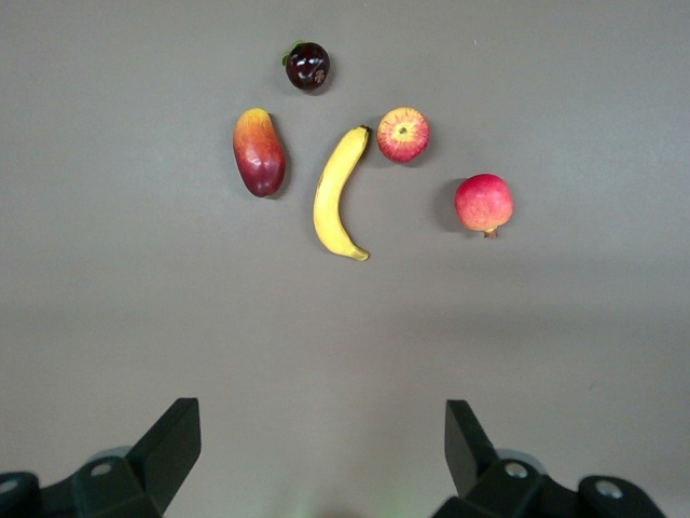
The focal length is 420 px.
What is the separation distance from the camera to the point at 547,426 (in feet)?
2.140

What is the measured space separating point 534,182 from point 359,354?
1.196ft

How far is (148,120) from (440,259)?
1.589 feet

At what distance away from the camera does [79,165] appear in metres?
0.636

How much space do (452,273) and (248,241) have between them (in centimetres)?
31.3

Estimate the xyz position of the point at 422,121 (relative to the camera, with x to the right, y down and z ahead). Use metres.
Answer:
(0.096, -0.185, 0.542)

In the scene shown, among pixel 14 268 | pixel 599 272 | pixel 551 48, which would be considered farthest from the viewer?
pixel 14 268

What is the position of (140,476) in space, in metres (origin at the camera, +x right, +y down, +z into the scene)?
(-0.056, 0.057, 0.111)

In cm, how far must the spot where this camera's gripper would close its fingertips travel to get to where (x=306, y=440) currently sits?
56.6

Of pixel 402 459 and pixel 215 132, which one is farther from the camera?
pixel 402 459

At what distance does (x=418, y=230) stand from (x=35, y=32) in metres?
0.635

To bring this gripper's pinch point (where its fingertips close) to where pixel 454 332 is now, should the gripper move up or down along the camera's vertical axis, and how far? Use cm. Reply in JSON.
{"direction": "down", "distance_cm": 4.4}

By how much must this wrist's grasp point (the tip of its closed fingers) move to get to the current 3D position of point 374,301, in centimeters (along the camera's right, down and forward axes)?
(5.0, -0.4, 47.8)

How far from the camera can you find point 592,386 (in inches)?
25.13

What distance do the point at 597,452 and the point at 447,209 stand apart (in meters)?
0.453

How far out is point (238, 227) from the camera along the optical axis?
638mm

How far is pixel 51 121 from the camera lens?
629 mm

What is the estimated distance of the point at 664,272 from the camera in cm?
60.6

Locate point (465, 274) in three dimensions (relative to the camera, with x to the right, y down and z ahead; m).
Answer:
(0.175, 0.016, 0.627)

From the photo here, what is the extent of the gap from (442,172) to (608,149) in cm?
23.5

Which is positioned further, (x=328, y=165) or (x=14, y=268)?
(x=14, y=268)

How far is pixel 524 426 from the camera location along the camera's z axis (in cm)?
65.4

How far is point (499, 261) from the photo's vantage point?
2.035ft

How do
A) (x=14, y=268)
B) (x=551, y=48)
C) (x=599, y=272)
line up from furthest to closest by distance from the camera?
(x=14, y=268) → (x=599, y=272) → (x=551, y=48)

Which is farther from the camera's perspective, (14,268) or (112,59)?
(14,268)

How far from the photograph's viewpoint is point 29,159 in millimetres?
638

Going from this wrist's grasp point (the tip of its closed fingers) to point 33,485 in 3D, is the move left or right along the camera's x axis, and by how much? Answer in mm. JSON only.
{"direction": "left", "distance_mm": 64}
